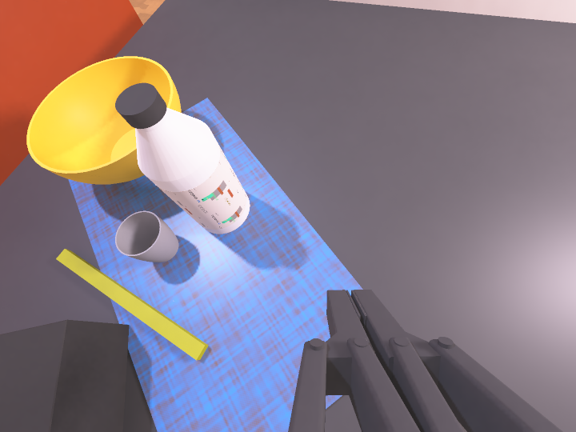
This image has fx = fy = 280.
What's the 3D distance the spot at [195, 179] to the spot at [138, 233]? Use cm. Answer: 13.9 cm
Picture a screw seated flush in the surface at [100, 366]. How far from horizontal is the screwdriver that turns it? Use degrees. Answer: 0 degrees
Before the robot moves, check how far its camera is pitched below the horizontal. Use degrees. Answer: 65 degrees
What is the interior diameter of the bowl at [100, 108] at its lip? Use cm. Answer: 17.8 cm
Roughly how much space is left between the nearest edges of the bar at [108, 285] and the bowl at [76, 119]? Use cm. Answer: 8.6 cm
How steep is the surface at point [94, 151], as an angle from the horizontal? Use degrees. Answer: 46 degrees
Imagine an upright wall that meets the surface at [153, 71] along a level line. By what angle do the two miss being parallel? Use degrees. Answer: 9 degrees
